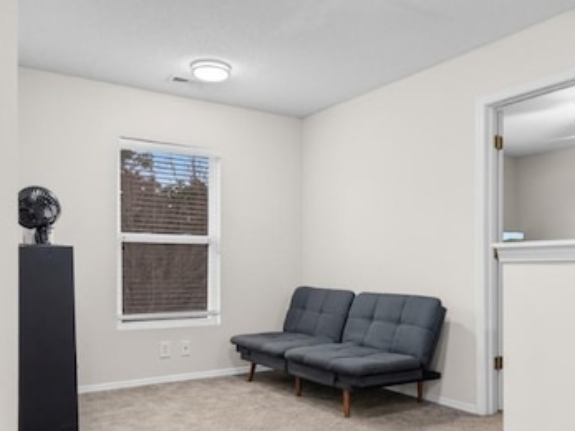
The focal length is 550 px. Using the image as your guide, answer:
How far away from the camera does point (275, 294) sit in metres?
5.41

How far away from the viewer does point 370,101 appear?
4861mm

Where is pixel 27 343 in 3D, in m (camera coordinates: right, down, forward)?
(-1.44, 0.72, 3.06)

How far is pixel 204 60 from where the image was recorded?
417cm

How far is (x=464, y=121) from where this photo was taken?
394cm

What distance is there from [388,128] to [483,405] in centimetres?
232

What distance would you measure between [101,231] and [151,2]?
203 centimetres

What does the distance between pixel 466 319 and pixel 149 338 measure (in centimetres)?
264

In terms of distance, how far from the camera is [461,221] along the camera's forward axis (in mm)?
3919

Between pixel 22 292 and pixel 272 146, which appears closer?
pixel 22 292

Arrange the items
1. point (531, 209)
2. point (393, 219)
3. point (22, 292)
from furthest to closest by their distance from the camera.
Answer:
point (531, 209), point (393, 219), point (22, 292)

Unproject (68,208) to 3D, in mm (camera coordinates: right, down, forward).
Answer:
(-1738, -47, 4485)

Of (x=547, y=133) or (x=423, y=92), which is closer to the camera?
(x=423, y=92)

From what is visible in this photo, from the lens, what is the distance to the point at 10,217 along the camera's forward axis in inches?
106

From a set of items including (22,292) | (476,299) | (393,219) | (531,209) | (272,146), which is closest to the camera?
(22,292)

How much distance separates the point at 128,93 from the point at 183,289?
1.75 metres

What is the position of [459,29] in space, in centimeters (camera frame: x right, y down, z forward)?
(110, -118, 357)

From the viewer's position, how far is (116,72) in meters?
4.46

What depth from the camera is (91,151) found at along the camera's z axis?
15.2ft

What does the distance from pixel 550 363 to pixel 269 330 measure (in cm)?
355

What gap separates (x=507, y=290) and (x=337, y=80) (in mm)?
2759

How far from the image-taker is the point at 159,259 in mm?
4938
